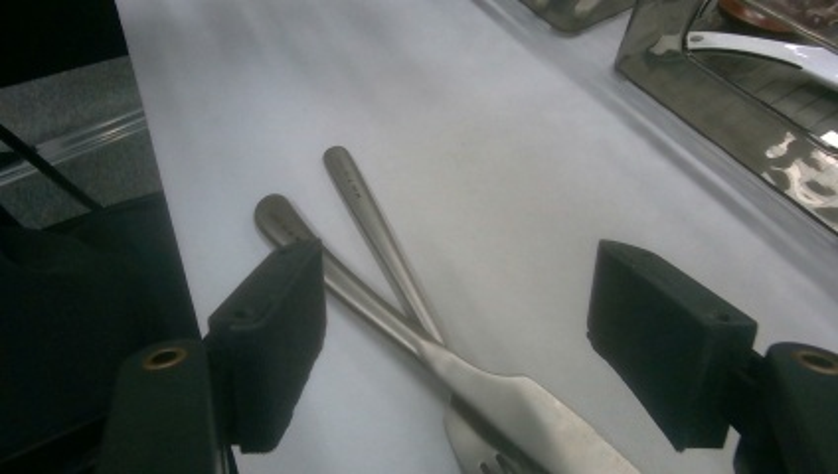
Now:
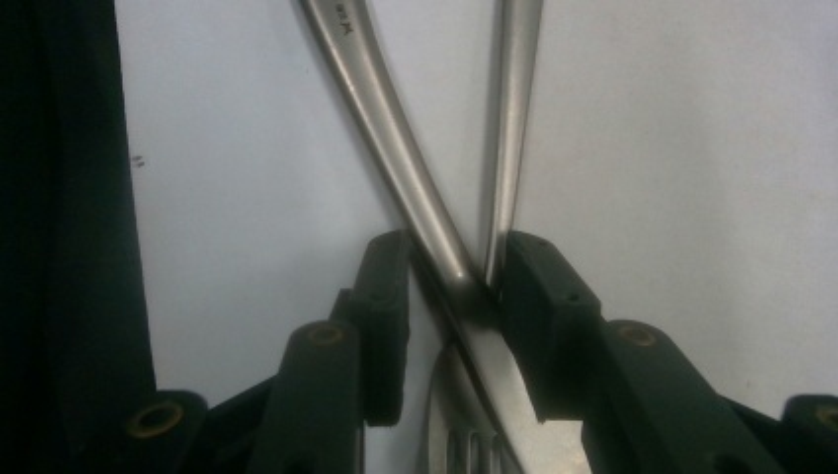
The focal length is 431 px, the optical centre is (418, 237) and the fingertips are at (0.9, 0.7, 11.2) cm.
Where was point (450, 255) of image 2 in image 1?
[415, 336]
